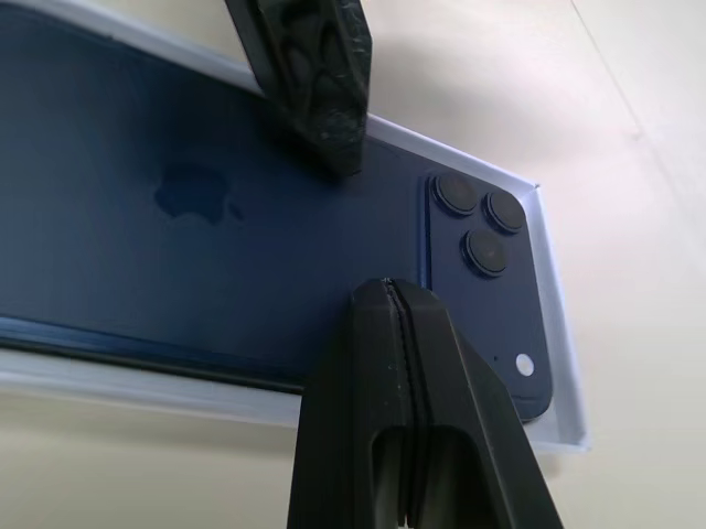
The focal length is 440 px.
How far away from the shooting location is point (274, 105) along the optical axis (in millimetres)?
106

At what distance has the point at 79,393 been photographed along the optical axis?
7.5 centimetres

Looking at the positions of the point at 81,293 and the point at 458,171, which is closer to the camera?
the point at 81,293

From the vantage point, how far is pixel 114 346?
0.074m

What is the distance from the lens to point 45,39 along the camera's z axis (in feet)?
0.318

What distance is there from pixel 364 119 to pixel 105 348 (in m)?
0.074

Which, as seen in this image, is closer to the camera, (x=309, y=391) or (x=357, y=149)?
(x=309, y=391)

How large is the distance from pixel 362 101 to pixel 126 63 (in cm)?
5.6

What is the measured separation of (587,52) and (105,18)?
0.267m

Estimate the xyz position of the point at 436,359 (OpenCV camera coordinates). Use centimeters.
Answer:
(1.3, 1.4, 6.5)

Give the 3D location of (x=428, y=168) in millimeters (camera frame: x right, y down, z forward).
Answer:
(25, -29, 132)

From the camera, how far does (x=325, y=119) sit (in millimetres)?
101

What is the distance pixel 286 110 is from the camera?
0.100 m

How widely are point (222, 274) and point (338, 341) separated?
0.030 meters

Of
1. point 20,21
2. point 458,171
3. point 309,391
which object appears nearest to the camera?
point 309,391

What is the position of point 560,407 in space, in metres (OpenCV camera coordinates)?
(0.060, 0.040, 0.121)

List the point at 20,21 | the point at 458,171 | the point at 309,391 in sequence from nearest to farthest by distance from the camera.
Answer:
the point at 309,391, the point at 20,21, the point at 458,171

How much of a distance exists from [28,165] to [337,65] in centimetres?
6.5

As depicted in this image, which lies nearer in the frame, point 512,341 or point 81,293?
point 81,293

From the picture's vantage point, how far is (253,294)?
3.45 inches

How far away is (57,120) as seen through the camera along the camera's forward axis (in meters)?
0.089

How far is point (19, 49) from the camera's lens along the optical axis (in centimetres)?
9.4
